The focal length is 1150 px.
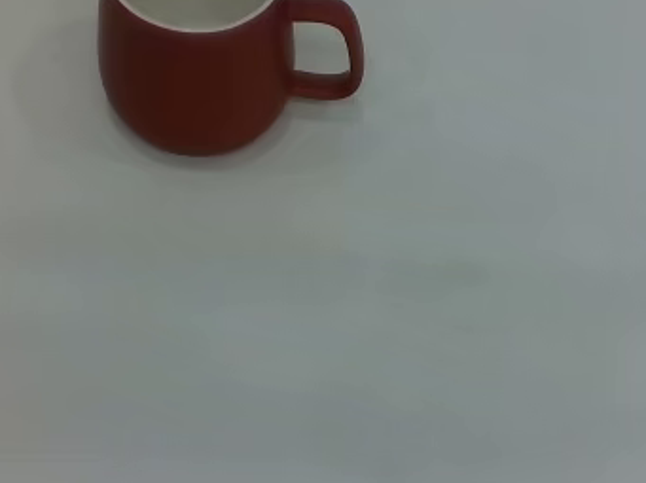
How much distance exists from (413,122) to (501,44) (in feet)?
0.240

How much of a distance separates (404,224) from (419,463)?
12.2 cm

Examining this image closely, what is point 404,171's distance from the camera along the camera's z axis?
572 mm

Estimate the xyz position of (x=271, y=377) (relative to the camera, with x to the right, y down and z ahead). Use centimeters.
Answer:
(-2.3, 6.0, 50.7)

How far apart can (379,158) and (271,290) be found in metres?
0.094

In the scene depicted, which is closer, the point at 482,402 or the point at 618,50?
the point at 482,402

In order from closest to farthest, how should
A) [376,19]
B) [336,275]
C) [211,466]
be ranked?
[211,466] < [336,275] < [376,19]

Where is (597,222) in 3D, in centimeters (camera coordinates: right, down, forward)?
(13.4, -0.9, 56.3)

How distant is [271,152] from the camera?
0.573 meters

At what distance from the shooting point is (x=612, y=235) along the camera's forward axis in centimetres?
56.0

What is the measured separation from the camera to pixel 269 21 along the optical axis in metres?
0.513

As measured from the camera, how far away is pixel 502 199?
56.7 centimetres

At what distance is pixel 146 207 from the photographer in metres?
0.550

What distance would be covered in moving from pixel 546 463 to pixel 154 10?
28.8cm

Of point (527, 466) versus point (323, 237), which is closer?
point (527, 466)

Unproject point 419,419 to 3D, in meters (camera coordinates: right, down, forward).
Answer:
(0.042, 0.078, 0.501)

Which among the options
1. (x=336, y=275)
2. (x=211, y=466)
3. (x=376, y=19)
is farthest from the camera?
(x=376, y=19)

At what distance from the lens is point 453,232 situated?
555 mm

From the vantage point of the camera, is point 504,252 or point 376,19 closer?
point 504,252

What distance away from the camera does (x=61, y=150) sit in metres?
0.564

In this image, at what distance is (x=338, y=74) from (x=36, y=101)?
0.150m

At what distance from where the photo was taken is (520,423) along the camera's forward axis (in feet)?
1.650

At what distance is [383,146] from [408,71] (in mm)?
52
